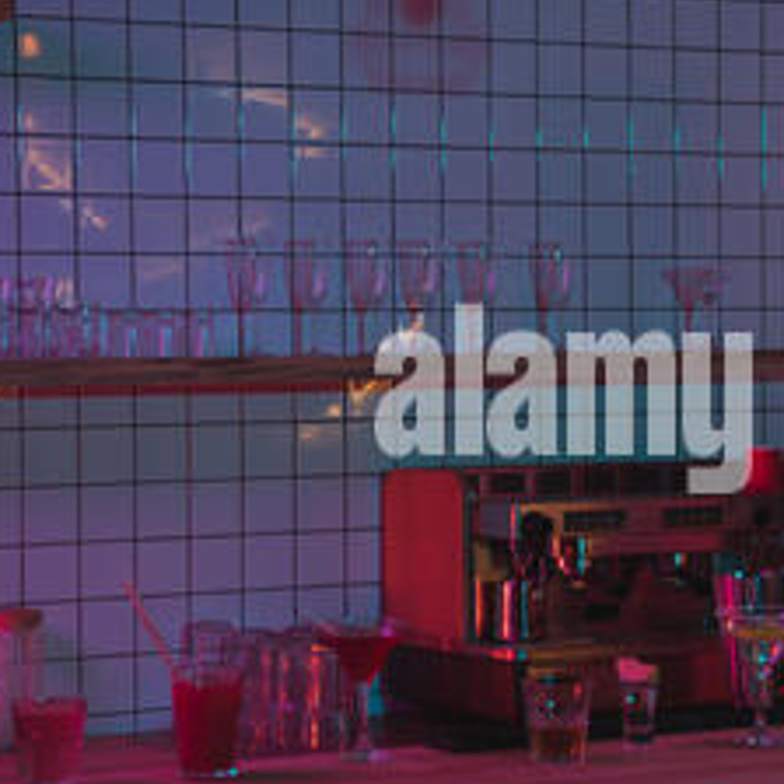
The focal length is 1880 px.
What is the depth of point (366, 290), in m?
3.443
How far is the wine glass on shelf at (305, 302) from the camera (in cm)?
341.4
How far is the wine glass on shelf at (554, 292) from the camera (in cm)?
359.6
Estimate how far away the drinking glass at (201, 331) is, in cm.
355.8
